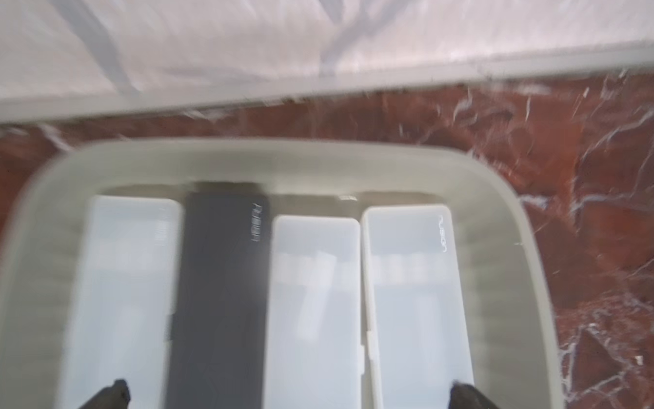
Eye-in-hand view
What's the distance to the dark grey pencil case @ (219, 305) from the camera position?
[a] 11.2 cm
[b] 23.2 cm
[b]
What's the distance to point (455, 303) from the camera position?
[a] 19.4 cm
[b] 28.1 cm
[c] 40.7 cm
[b]
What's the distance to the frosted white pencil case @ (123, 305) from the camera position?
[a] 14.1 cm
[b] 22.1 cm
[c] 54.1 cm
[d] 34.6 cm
[b]
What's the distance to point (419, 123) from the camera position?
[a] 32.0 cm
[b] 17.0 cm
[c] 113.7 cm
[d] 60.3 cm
[a]
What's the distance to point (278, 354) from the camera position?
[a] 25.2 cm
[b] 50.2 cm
[a]
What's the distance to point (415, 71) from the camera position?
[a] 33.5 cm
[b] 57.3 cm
[a]
